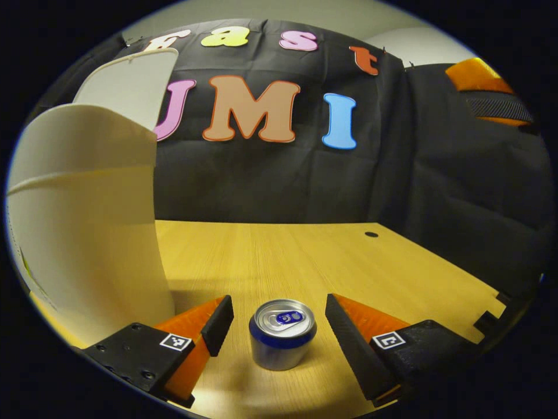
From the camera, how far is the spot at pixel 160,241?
44 centimeters.
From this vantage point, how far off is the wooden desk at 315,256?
45 centimeters.
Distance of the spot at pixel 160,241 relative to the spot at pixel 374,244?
66 centimeters.
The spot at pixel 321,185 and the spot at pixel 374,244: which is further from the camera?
The spot at pixel 321,185.
